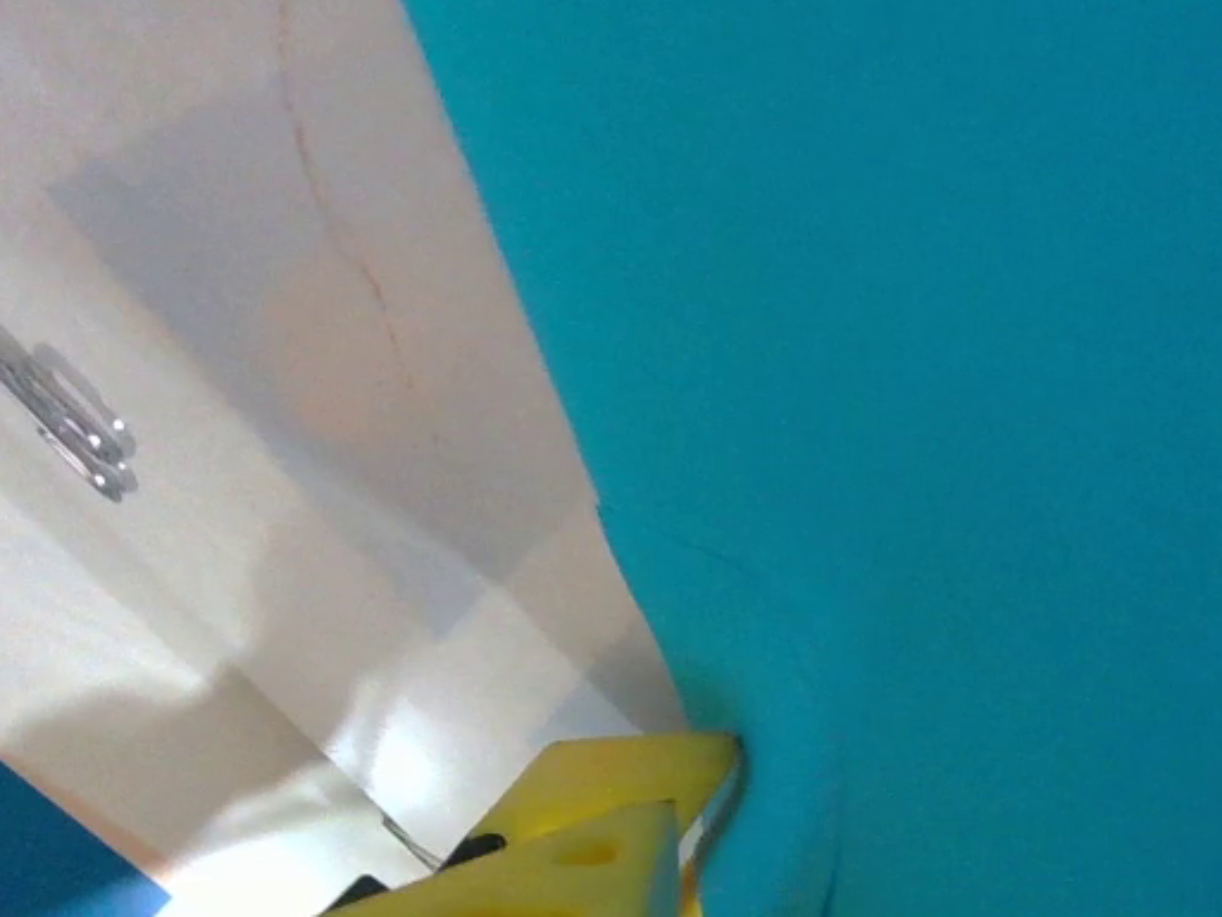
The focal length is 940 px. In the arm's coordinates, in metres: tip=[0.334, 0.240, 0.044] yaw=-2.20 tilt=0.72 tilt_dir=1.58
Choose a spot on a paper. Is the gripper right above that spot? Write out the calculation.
Paper: pixel (1061, 418)
Where the gripper would land: (840, 732)
Offset right in the image ≈ 0.010 m
Offset up in the image ≈ 0.047 m
Image right, in the arm's axes = (cos(yaw), sin(yaw)) = (cos(-2.20), sin(-2.20)) = (-0.589, -0.808)
Image up, in the arm's axes = (-sin(yaw), cos(yaw)) = (0.808, -0.589)
Move = offset right × image right + offset up × image up = 0.010 × (-0.589, -0.808) + 0.047 × (0.808, -0.589) = (0.032, -0.036) m
Goal = tip + move = (0.334, 0.240) + (0.032, -0.036) = (0.366, 0.204) m
Distance to move = √(0.032² + (-0.036)²) = 0.048 m
Lined up (within 0.02 m)? 0.048 ≥ 0.02, so no
